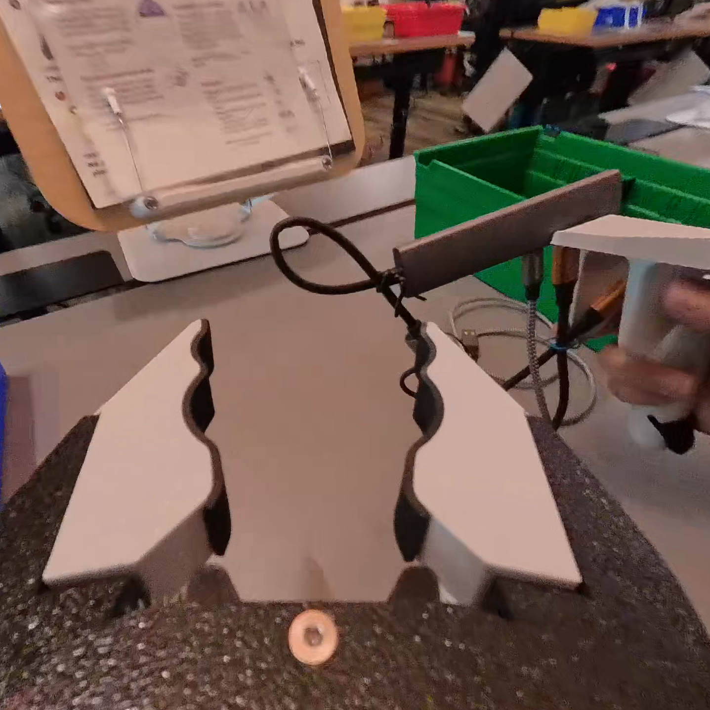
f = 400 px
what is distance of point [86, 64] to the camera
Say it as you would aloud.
three hundred nine millimetres
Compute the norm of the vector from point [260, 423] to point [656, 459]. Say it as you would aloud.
two hundred eighty-one millimetres
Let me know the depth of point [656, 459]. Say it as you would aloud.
two hundred ninety-eight millimetres
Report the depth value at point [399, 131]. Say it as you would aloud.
two thousand four hundred twenty-two millimetres
